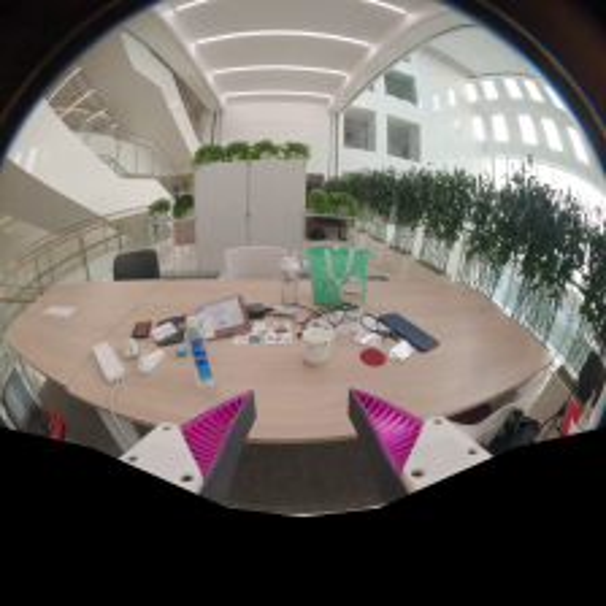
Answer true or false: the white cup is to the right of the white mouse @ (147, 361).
True.
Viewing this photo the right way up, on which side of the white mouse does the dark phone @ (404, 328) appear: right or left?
Right.
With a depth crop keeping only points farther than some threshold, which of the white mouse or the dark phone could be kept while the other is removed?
The dark phone.
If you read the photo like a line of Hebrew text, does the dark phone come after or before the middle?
Before.
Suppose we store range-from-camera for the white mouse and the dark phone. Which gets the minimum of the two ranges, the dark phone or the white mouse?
The white mouse.
